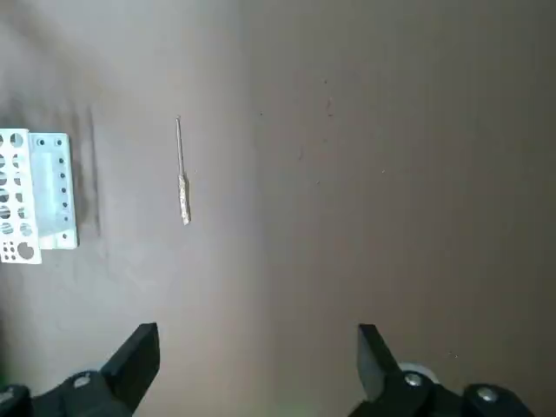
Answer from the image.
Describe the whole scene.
A thin, silvery, stick-like object lies on a plain grey-brown surface, with a few small specks scattered nearby. At the left edge is a white and pale blue piece full of round holes. Two black gripper fingers reach in from the bottom corners.
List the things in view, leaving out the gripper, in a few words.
thin silvery stick-like object, white and pale blue piece with holes
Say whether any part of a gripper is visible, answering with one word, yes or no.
Yes
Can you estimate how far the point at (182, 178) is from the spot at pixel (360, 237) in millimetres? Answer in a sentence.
They're about 338 mm apart.
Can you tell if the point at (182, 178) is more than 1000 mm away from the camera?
No
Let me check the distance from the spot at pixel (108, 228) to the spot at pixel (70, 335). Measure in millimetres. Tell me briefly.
247 mm
